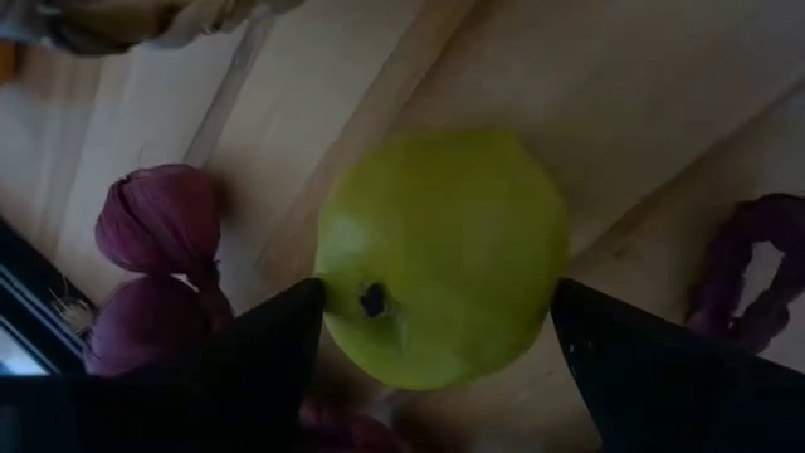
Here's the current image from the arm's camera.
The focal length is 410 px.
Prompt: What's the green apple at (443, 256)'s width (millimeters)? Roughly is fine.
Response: approx. 64mm

